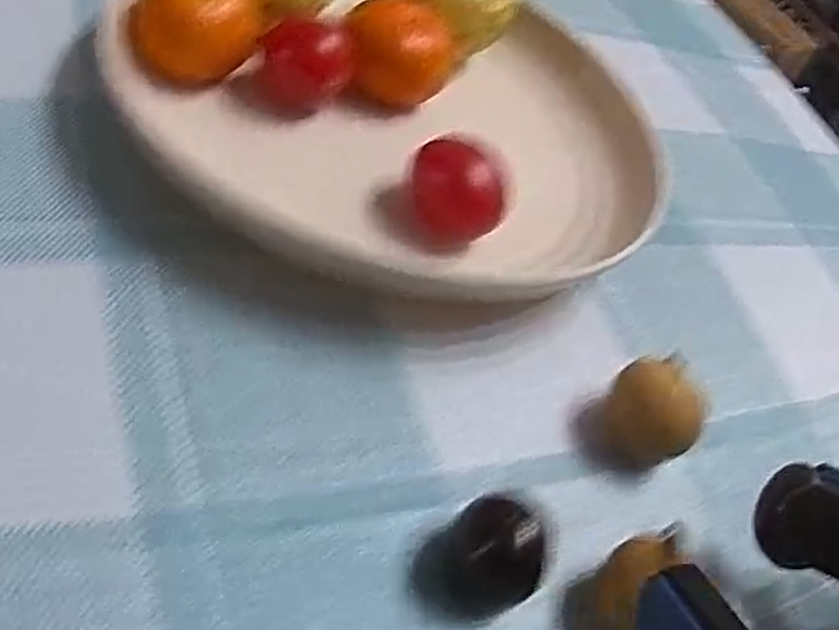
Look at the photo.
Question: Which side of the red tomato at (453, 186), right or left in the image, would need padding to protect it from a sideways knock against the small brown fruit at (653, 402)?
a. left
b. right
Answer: b

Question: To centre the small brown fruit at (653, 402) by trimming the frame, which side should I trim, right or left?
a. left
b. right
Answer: a

